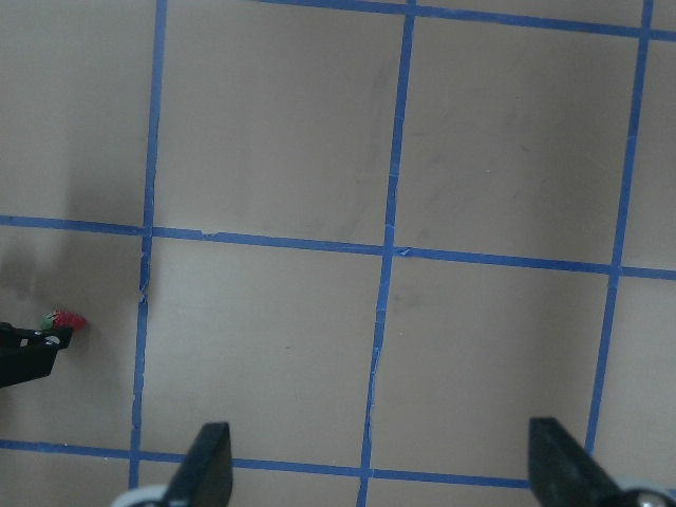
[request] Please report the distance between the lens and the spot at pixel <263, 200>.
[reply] The depth is 49.4 centimeters.
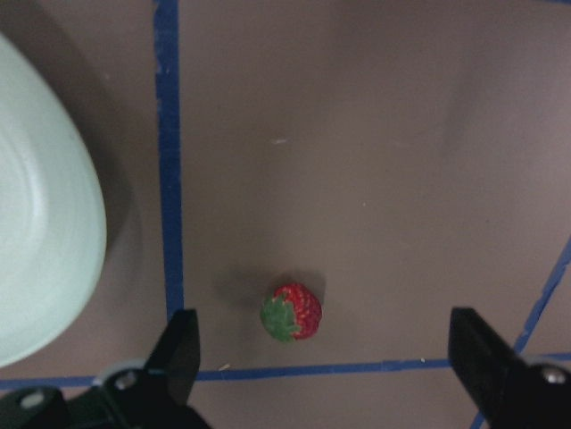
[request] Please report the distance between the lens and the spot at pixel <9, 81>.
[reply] The depth is 15.7 centimeters.
